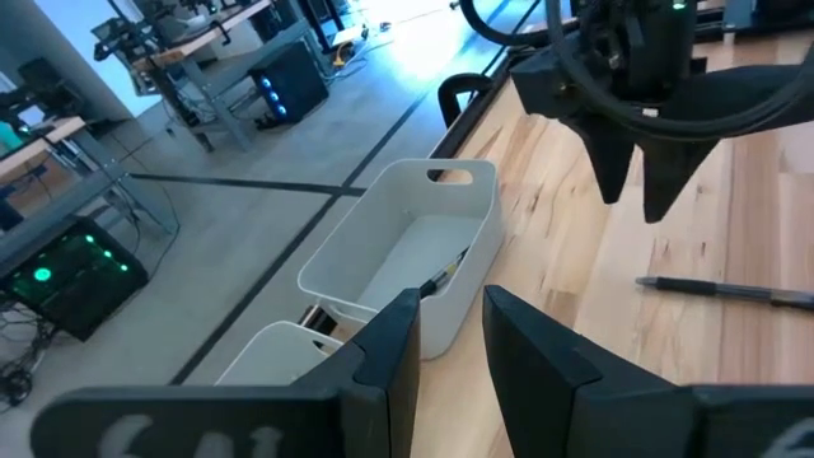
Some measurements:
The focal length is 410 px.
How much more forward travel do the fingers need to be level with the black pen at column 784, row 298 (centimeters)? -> 16.7 cm
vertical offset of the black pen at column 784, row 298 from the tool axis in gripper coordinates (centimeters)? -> down by 9.0 cm
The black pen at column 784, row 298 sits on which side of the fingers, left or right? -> right
